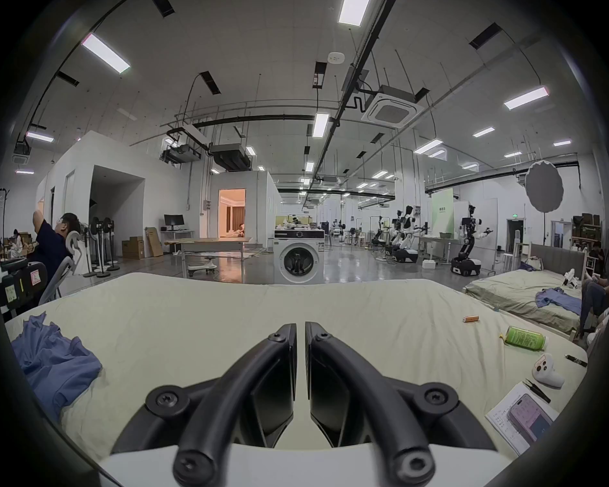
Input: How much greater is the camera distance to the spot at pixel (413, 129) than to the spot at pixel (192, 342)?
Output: That's about 5.51 m.
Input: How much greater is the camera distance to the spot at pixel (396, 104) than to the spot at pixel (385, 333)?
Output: That's about 2.03 m.
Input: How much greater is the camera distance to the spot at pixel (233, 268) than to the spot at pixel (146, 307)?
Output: That's about 3.19 m.
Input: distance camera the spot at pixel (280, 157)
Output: 9.07 m, roughly.
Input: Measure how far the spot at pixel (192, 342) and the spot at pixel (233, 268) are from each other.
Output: roughly 3.54 m
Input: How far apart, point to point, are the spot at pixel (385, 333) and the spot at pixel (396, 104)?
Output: My estimate is 3.80 m.
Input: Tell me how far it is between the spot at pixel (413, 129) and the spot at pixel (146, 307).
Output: They're about 9.05 m apart.
